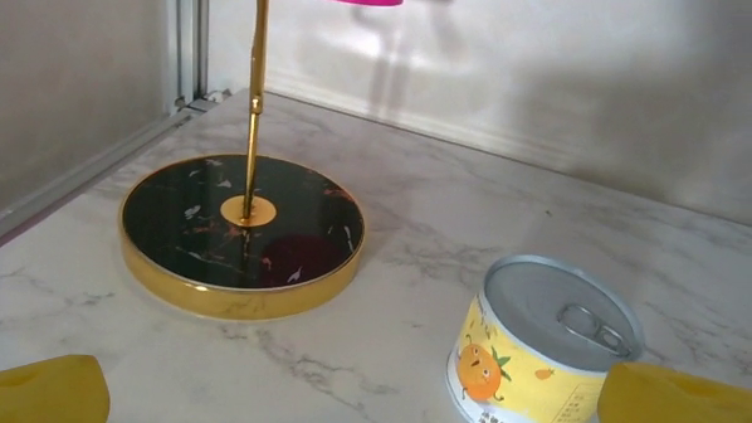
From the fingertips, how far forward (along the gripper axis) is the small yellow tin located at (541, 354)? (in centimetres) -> Around 8.3 centimetres
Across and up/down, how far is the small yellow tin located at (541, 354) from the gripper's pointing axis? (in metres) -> 0.077 metres to the right, 0.069 metres down
